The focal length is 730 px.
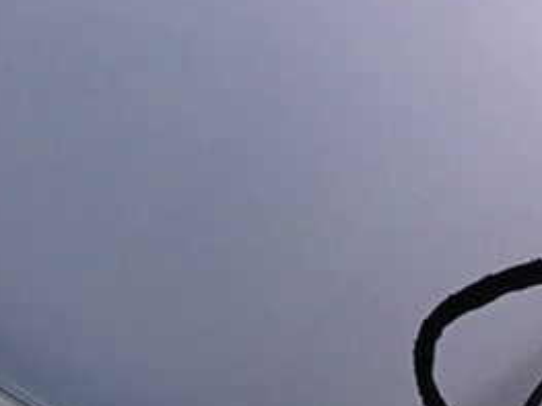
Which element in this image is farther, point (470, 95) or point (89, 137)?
point (89, 137)

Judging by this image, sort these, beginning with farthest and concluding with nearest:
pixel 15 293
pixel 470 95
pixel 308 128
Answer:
pixel 15 293 → pixel 308 128 → pixel 470 95

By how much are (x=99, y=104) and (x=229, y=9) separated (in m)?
0.147

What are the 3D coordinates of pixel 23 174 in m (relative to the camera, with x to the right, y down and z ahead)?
(-0.237, -0.029, 0.674)

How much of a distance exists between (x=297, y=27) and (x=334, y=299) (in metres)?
0.224

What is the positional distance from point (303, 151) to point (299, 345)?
0.164m

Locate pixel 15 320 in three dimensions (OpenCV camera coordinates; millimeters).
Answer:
(-259, 119, 703)

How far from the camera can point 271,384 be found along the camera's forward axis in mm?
628

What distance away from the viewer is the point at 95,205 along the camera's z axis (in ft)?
2.150

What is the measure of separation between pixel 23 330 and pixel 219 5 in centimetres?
37.6

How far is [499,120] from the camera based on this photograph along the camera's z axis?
0.539m

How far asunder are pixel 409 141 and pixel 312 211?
98mm

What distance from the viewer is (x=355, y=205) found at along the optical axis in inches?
22.98

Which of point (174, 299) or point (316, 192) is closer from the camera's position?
point (316, 192)

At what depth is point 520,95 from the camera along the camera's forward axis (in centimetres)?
53.2

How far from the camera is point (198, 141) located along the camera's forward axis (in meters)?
0.615

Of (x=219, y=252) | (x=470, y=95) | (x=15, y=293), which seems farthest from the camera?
(x=15, y=293)

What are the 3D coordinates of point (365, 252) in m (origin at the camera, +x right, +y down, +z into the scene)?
(0.077, 0.040, 0.587)

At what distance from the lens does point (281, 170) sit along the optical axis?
1.959 ft

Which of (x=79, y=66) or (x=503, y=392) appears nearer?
(x=503, y=392)

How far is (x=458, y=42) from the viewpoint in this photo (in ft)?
1.772

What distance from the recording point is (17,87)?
663mm

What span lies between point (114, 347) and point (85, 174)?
16.6 centimetres
